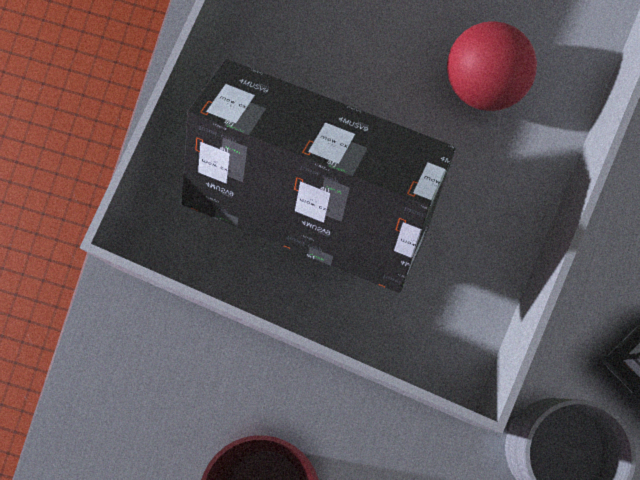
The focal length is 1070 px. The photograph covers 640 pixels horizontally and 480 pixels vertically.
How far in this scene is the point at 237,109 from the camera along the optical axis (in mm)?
687

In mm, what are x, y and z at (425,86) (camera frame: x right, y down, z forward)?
(83, -120, 839)

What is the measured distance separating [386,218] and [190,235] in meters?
0.20

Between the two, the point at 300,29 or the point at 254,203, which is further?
the point at 300,29

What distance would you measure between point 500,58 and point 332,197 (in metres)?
0.18

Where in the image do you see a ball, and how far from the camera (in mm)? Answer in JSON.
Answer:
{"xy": [492, 66], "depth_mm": 774}

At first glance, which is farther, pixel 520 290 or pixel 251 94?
pixel 520 290

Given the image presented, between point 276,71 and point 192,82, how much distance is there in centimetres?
7.8

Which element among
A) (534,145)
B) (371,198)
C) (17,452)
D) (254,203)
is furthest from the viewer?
(17,452)

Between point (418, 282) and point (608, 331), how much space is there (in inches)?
5.88

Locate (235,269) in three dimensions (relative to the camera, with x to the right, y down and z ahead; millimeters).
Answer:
(-65, 23, 819)

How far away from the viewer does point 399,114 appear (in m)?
0.84

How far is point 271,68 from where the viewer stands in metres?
0.84

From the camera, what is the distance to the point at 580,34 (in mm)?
845

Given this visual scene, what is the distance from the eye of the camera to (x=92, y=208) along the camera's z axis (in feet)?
4.75

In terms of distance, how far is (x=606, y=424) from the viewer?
0.77m

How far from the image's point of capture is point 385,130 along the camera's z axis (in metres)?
0.69

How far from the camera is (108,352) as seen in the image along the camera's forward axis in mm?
814
